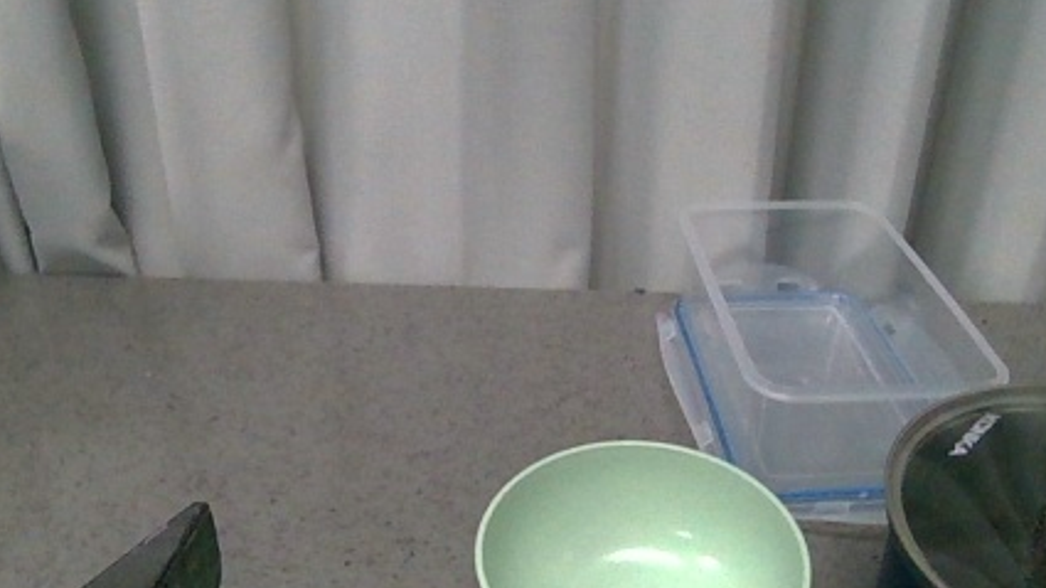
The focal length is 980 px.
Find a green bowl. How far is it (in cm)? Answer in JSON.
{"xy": [646, 572], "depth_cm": 44.5}
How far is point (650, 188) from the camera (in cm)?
65.8
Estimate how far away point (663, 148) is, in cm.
64.1
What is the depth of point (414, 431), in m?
0.55
